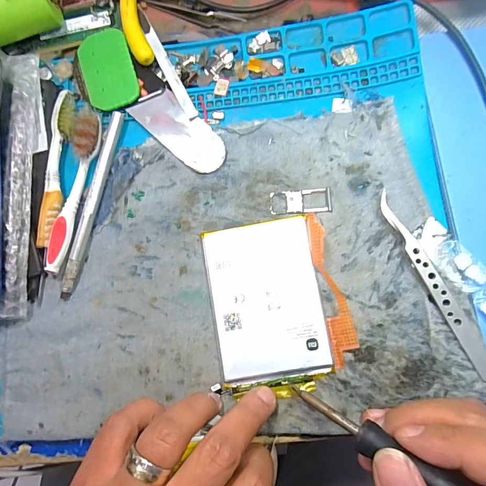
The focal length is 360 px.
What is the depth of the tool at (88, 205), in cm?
23.2
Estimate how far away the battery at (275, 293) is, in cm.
21.4
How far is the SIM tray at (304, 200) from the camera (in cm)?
22.5
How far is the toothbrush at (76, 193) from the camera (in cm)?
23.0
